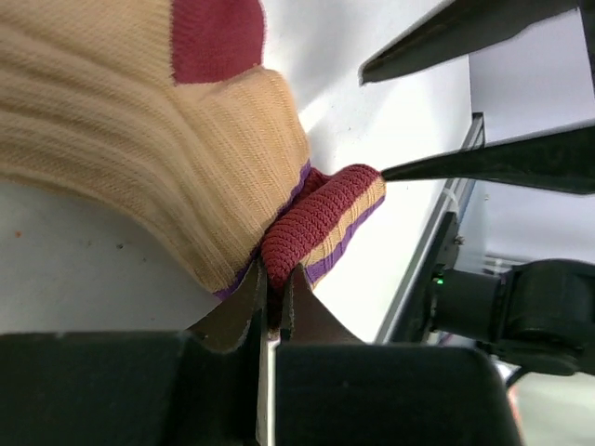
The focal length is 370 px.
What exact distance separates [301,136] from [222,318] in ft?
0.296

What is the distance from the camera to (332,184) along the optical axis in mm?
156

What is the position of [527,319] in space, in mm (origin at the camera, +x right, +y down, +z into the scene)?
(182, 74, 283)

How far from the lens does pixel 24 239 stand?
0.092 m

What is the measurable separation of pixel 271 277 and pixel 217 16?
0.087m

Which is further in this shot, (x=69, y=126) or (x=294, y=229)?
(x=294, y=229)

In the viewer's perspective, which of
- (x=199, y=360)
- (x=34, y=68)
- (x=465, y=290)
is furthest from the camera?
(x=465, y=290)

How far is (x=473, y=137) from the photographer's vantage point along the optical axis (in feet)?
1.592

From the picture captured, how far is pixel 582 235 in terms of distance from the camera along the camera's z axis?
551 millimetres

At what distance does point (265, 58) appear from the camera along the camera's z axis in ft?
0.508

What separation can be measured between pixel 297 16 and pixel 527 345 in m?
0.289

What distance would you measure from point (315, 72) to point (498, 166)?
0.114 m

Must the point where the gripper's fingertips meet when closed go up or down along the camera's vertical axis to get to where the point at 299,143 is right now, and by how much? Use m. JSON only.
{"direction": "up", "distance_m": 0.052}

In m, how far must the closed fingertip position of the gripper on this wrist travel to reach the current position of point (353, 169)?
0.054

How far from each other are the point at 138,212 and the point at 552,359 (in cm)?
30.9

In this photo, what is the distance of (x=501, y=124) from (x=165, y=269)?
1.747 ft

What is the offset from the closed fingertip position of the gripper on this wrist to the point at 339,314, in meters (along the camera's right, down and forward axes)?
(0.034, 0.040, 0.085)

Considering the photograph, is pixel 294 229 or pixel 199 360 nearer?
pixel 199 360

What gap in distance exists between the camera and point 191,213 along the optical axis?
0.122 meters

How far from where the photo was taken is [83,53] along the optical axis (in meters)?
0.091

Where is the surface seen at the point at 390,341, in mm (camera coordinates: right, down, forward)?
(80, 98, 306)

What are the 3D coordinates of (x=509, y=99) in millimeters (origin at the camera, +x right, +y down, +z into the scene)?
(285, -168, 481)

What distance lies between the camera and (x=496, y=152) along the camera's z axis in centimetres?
10.2

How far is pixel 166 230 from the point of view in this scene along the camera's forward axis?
0.388 feet

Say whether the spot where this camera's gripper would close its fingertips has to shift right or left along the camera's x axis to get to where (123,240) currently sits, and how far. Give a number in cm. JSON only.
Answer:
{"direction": "left", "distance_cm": 4.8}

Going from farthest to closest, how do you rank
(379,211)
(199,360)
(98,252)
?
(379,211) → (98,252) → (199,360)

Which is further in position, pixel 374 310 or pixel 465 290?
pixel 465 290
